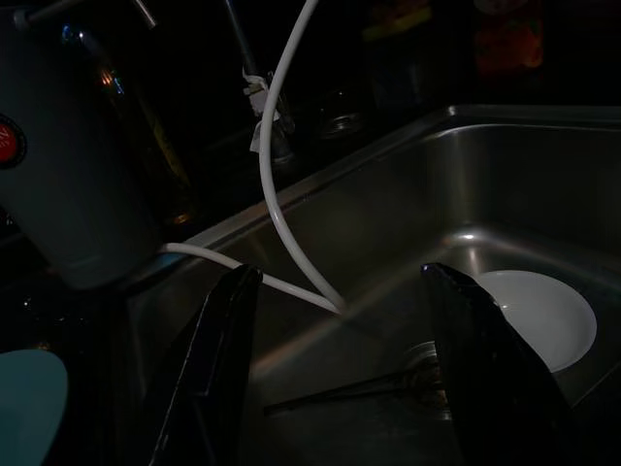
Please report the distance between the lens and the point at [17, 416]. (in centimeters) 24.6 centimetres.
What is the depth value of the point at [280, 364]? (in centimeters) 48.9 centimetres.
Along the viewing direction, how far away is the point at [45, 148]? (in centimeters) 31.3 centimetres.
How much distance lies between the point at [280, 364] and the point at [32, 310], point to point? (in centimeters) 27.0 centimetres.
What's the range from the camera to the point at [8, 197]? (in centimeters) 32.5 centimetres.
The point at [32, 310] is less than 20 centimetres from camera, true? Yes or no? No.
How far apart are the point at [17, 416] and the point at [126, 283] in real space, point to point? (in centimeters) 16.7 centimetres.
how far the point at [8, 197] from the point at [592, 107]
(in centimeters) 56.2 centimetres.
